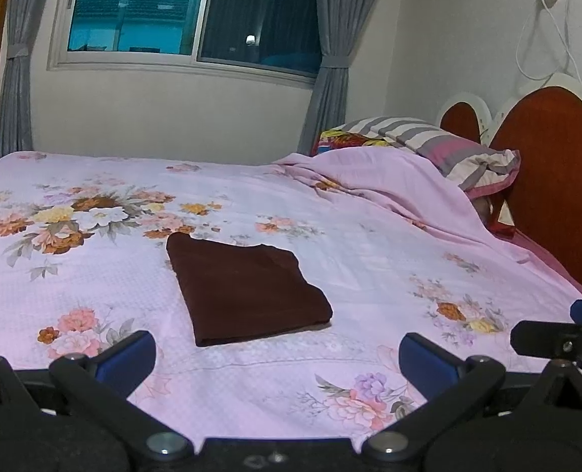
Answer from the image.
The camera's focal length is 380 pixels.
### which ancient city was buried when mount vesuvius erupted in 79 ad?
pompeii

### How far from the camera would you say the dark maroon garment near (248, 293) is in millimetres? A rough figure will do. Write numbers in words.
Five hundred eighty-one millimetres

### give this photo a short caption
dark folded cloth on a floral bed

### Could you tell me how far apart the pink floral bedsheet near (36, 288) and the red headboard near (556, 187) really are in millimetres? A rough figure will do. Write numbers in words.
One thousand four hundred six millimetres

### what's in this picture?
a folded dark brown cloth lies on a bed with a pale pink floral sheet, with a gripper in the foreground and a curtained window behind.

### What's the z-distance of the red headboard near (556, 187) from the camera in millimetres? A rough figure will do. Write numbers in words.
One thousand eight millimetres

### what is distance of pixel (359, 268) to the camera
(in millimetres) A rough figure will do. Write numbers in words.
Seven hundred fifty-five millimetres

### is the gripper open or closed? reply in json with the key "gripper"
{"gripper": "open"}

